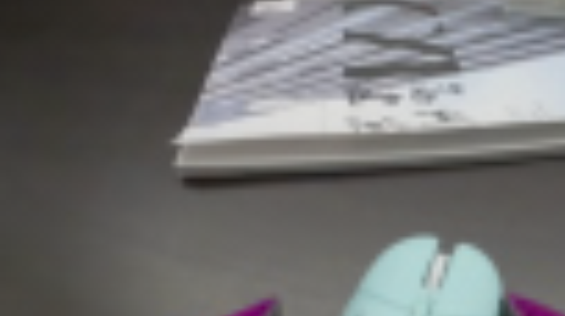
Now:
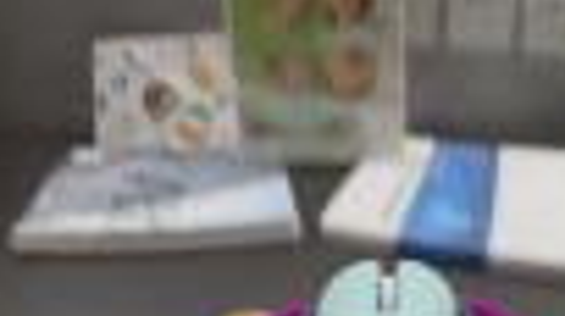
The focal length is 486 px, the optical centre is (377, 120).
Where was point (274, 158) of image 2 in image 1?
[557, 18]
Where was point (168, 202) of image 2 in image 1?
[444, 82]
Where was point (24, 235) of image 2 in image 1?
[205, 144]
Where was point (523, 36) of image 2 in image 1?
out of view
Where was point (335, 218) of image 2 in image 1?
out of view
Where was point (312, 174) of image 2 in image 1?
out of view
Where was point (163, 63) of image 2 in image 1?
out of view
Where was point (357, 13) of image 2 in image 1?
out of view
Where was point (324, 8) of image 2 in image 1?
out of view
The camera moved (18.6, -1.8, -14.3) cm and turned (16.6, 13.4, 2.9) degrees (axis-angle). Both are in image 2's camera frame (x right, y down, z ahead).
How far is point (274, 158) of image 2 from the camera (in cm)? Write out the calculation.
In image 1: (557, 18)
Lens distortion: too large to triangulate
Depth by eye ≈ 59.6 cm
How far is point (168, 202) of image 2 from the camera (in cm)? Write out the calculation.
In image 1: (444, 82)
Lens distortion: too large to triangulate
Depth by eye ≈ 47.2 cm
